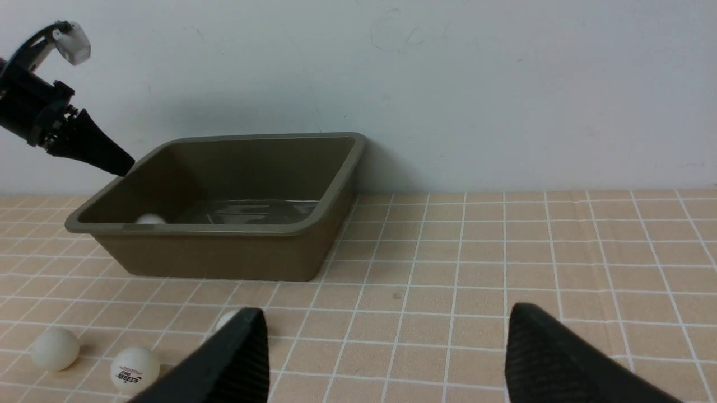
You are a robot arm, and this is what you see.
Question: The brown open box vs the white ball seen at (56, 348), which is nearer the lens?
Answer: The closer one is the white ball.

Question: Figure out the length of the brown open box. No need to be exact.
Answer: Somewhere around 315 mm.

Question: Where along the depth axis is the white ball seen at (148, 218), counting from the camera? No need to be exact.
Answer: Close to 647 mm.

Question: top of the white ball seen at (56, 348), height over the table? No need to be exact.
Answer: Its top is 34 mm up.

